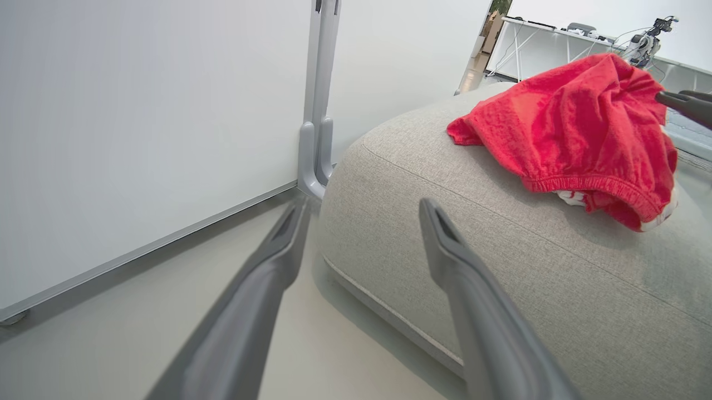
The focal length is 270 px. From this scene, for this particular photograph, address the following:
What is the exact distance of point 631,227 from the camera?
26.1 cm

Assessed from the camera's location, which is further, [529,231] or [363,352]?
[363,352]

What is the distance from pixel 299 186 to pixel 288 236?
64.7 cm

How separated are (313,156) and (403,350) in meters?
0.49

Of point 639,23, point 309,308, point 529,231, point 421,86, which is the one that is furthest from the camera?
point 639,23

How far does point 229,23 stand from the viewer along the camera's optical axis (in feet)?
1.30

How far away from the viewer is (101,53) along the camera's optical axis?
30.0 centimetres

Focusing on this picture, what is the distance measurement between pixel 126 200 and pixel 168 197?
62 millimetres

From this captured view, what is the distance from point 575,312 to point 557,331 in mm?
29

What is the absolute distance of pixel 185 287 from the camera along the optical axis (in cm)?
50.3

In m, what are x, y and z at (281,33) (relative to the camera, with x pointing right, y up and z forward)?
(-0.132, 0.300, 0.474)

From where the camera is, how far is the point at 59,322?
409 millimetres

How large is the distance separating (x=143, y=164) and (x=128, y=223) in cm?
10.5

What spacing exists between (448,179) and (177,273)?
1.712 ft

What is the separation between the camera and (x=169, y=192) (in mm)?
456

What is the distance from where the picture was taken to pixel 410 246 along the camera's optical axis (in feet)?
1.14

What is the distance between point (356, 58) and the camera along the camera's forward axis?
2.168 feet

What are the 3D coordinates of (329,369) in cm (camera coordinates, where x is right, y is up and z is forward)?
(-4.3, -27.4, 44.3)

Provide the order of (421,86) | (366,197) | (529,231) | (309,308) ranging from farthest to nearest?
(421,86), (309,308), (366,197), (529,231)

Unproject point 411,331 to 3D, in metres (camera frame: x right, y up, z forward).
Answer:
(0.086, -0.203, 0.424)

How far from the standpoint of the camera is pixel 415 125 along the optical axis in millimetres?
423

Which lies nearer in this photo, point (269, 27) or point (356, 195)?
point (356, 195)

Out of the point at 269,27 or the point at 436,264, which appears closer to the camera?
the point at 436,264
